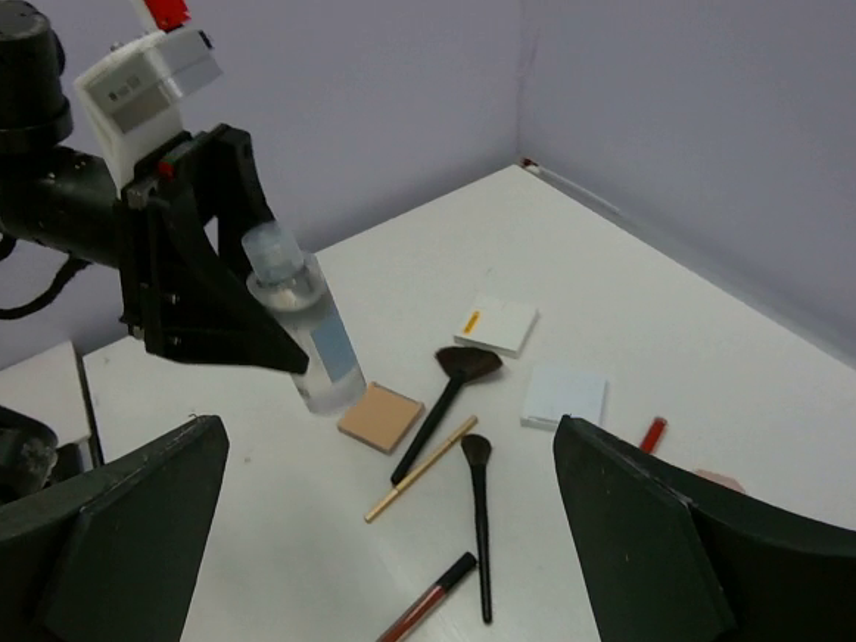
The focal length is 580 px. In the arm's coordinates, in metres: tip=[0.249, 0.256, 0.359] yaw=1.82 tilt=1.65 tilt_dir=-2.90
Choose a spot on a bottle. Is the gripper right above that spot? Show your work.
Bottle: at (311, 333)
Where the gripper would land: below the image
Error right in the image ≈ -0.057 m
Error up in the image ≈ 0.139 m
Image right, in the arm's axes = (cos(yaw), sin(yaw)) = (cos(1.82), sin(1.82)) = (-0.247, 0.969)
Image up, in the arm's axes = (-sin(yaw), cos(yaw)) = (-0.969, -0.247)
Move = error right × image right + error up × image up = -0.057 × (-0.247, 0.969) + 0.139 × (-0.969, -0.247) = (-0.121, -0.090) m
Target = tip + move = (0.249, 0.256) + (-0.121, -0.090) = (0.128, 0.166) m
Length of the move = √((-0.121)² + (-0.090)²) = 0.151 m
Lined up (within 0.02 m)? 0.151 ≥ 0.02, so no
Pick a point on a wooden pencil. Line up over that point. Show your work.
Wooden pencil: at (422, 468)
Where the gripper would land: below the image
Error right in the image ≈ -0.022 m
Error up in the image ≈ 0.219 m
Image right, in the arm's axes = (cos(yaw), sin(yaw)) = (cos(1.82), sin(1.82)) = (-0.247, 0.969)
Image up, in the arm's axes = (-sin(yaw), cos(yaw)) = (-0.969, -0.247)
Move = error right × image right + error up × image up = -0.022 × (-0.247, 0.969) + 0.219 × (-0.969, -0.247) = (-0.207, -0.075) m
Target = tip + move = (0.249, 0.256) + (-0.207, -0.075) = (0.042, 0.181) m
Length of the move = √((-0.207)² + (-0.075)²) = 0.220 m
Lined up before the move (within 0.02 m)? 0.220 ≥ 0.02, so no
